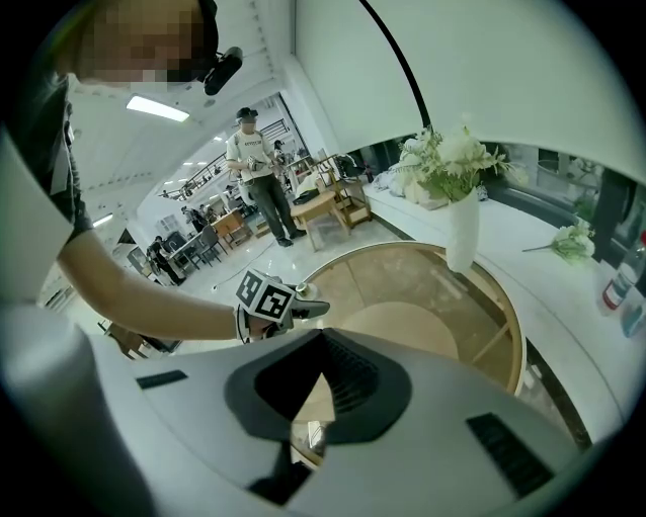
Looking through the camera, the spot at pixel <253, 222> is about 4.0 meters away.
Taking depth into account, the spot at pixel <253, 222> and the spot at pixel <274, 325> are 4.4 meters apart.
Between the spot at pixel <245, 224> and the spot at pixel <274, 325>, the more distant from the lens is the spot at pixel <245, 224>.
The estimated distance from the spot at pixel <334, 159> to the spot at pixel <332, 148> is 1.0 meters.
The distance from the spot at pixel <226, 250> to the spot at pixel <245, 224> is 0.9 meters.
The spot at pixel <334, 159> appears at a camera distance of 1.3 meters.
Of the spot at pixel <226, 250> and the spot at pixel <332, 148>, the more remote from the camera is the spot at pixel <226, 250>.
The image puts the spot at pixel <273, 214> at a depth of 2.0 meters.
